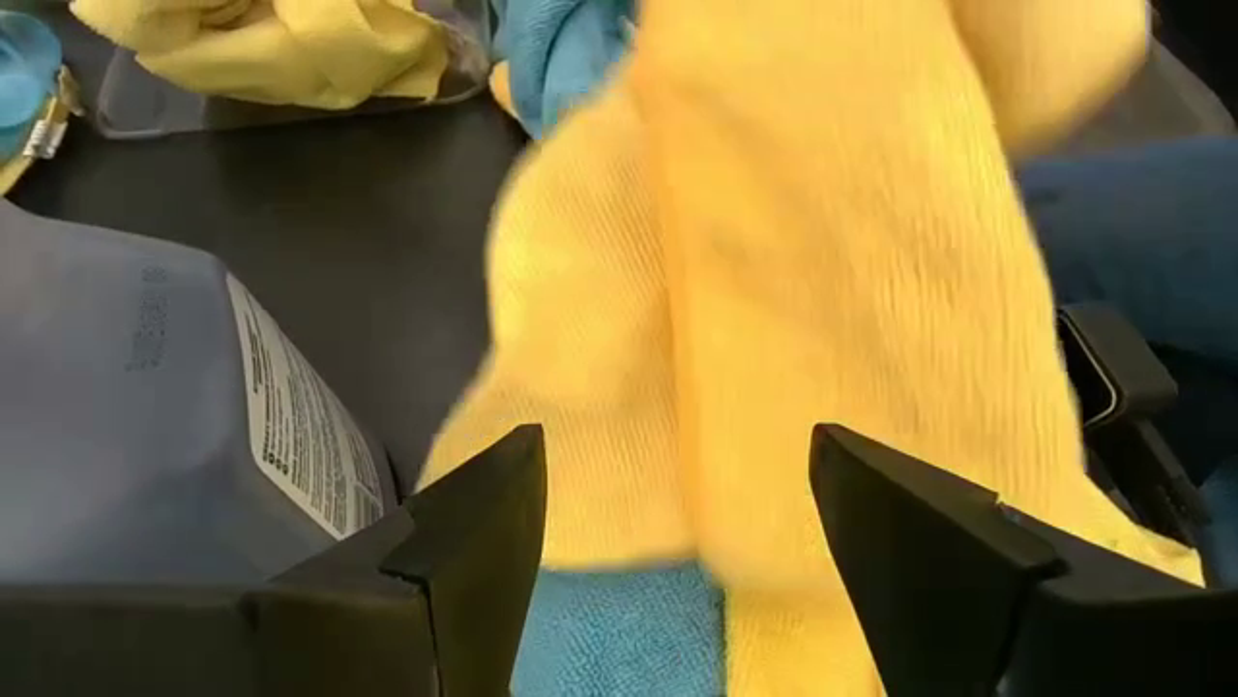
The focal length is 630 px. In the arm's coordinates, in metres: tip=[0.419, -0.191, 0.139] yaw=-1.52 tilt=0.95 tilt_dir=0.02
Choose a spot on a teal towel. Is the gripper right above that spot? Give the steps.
Teal towel: at (621, 639)
Where the gripper would land: (651, 590)
Error right in the picture: about -0.009 m
Error up in the picture: about -0.013 m
Picture right, in the arm's axes = (cos(yaw), sin(yaw)) = (cos(-1.52), sin(-1.52)) = (0.051, -0.999)
Picture up, in the arm's axes = (-sin(yaw), cos(yaw)) = (0.999, 0.051)
Move = error right * picture right + error up * picture up = -0.009 * (0.051, -0.999) + (-0.013) * (0.999, 0.051) = (-0.013, 0.008) m
Target = tip + move = (0.419, -0.191) + (-0.013, 0.008) = (0.406, -0.183) m
Length of the move = sqrt((-0.013)^2 + 0.008^2) = 0.015 m
Lined up (within 0.02 m)? 0.015 < 0.02, so yes
